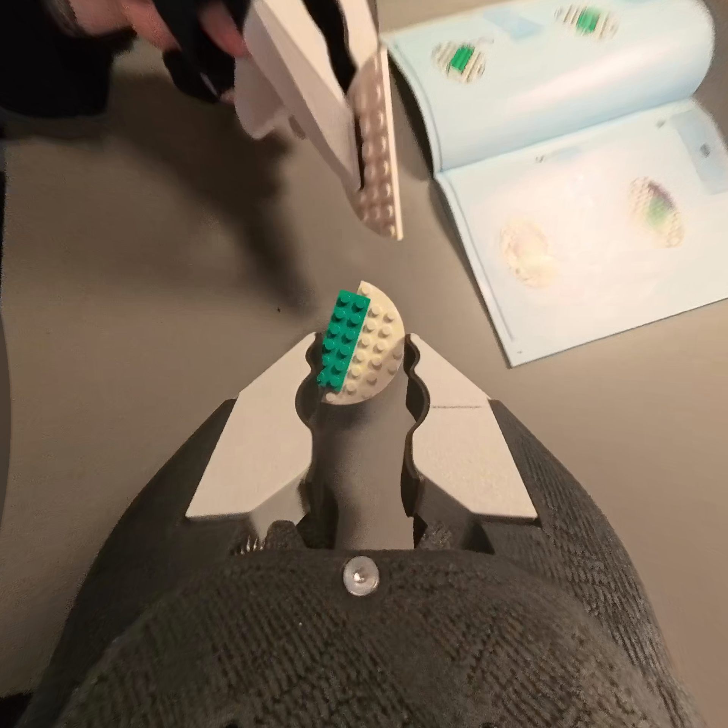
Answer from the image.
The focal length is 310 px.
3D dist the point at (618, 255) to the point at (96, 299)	308 millimetres
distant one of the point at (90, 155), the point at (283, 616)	the point at (90, 155)
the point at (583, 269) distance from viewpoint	175 millimetres
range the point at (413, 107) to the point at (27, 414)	297 millimetres
